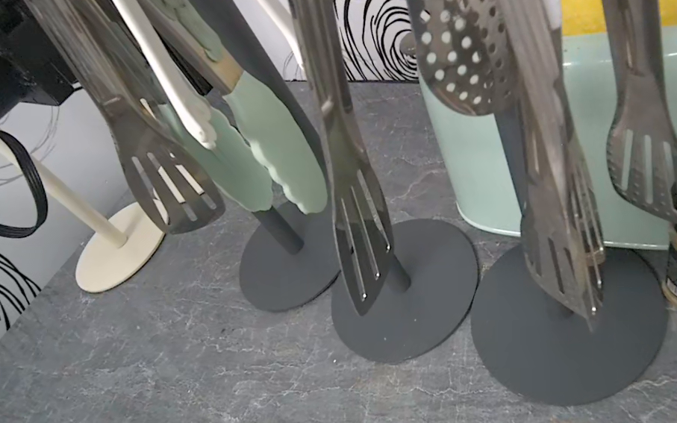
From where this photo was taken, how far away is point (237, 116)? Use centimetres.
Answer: 27 cm
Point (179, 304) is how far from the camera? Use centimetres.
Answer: 57 cm
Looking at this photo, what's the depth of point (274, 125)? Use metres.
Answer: 0.29 m
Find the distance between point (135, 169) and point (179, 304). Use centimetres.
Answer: 30 cm
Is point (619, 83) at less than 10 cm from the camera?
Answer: no
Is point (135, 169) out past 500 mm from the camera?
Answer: no
